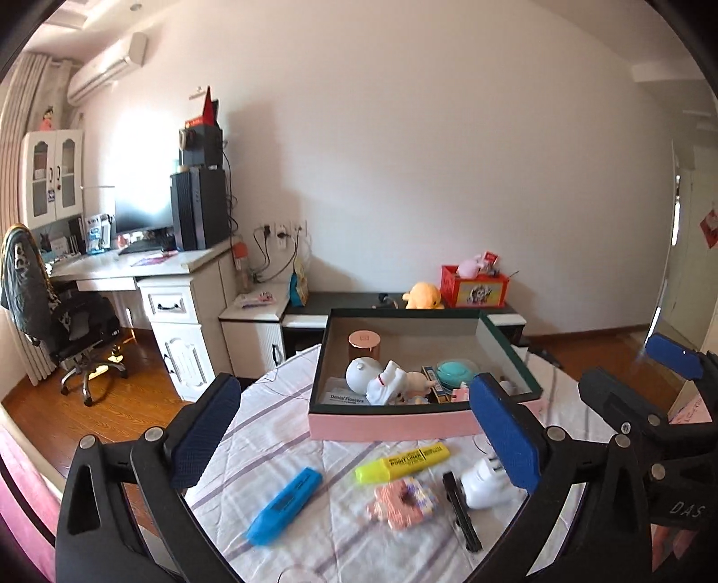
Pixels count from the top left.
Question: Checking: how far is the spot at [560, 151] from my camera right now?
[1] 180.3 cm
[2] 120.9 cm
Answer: 2

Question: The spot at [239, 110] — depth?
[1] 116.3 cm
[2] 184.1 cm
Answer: 1

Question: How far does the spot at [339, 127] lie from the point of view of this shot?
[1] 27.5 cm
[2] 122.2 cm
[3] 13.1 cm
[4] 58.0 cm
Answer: 2

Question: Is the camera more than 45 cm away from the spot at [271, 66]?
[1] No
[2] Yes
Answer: 2

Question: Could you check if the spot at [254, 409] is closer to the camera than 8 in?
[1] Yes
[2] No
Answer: 2

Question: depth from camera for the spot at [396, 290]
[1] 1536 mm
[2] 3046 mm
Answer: 1

